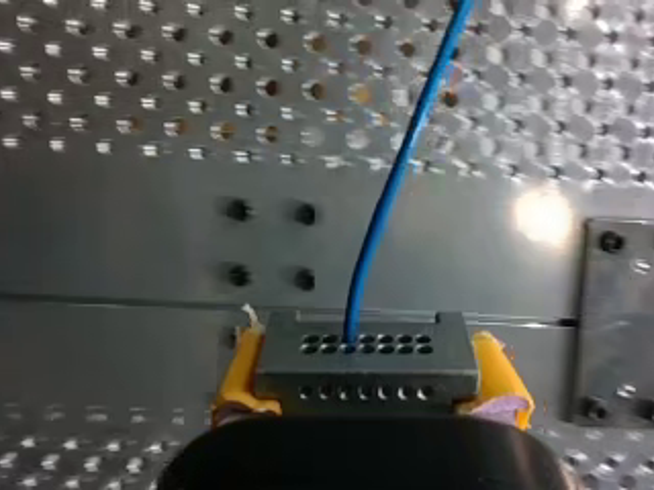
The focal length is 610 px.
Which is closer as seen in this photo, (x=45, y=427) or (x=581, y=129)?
(x=581, y=129)

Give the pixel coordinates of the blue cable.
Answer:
(393,172)

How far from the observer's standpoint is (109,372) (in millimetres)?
292

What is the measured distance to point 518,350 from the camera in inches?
11.38

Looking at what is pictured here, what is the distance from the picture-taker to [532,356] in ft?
0.949

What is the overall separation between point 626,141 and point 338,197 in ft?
0.438

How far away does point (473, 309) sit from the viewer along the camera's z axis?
0.287 meters

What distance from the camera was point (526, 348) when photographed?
289 millimetres

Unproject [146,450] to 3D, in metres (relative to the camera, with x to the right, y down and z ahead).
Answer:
(-0.086, 0.098, 0.298)

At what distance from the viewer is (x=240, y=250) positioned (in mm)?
284

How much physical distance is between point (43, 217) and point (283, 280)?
0.359 feet

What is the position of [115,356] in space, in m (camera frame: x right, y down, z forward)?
(-0.098, 0.052, 0.291)

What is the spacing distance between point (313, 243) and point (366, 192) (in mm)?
34

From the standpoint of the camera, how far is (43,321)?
289 mm

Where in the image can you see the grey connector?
(368, 354)

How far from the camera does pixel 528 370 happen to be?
0.290m

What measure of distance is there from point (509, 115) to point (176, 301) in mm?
174

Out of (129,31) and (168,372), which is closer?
(129,31)

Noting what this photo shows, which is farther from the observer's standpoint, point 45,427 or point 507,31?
point 45,427
